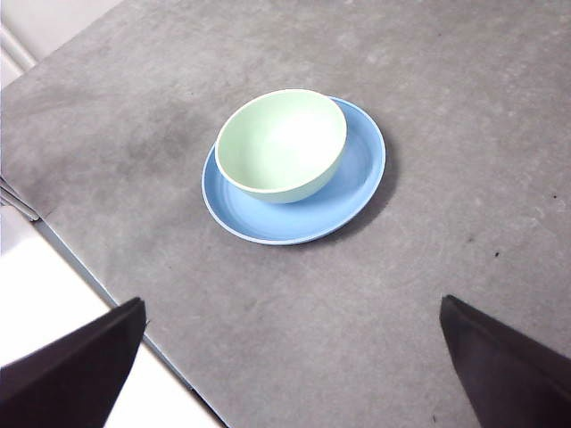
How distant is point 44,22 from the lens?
1.285 meters

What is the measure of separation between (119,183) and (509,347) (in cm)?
49.9

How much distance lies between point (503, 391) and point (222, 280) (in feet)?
1.089

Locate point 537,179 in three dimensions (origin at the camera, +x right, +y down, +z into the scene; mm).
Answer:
(231, -31, 382)

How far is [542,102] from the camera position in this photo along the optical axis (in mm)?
427

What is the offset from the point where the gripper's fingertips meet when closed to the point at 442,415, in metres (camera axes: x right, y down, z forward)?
(0.110, 0.121, 0.176)

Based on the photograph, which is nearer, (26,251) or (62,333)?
(62,333)

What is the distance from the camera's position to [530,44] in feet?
1.560

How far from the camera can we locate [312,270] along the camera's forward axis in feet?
1.257

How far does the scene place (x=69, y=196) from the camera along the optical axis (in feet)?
1.686

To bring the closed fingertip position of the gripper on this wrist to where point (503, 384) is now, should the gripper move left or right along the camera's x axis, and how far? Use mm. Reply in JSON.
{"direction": "right", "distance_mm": 47}

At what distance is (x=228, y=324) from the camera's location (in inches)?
14.74

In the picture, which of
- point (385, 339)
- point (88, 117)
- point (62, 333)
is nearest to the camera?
point (385, 339)

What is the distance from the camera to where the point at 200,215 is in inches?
17.85

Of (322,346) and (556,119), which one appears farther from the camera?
(556,119)

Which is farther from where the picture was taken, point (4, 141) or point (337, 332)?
point (4, 141)

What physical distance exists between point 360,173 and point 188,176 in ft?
0.687

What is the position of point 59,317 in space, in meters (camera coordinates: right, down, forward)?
(-0.243, 0.110, 0.421)

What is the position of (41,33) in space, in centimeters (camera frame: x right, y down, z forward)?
(-81.6, -58.4, 130.7)

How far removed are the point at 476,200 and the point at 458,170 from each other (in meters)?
0.038

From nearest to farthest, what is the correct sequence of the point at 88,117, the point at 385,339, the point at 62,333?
the point at 385,339 < the point at 62,333 < the point at 88,117

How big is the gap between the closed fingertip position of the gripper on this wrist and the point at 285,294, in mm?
258

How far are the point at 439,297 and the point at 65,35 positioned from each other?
1.476m

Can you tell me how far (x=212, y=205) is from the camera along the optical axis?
1.393 feet

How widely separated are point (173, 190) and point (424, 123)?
300 mm

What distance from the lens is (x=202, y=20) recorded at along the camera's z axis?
66.8cm

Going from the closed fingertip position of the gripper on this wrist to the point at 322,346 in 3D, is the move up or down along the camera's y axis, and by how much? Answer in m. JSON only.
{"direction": "down", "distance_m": 0.085}
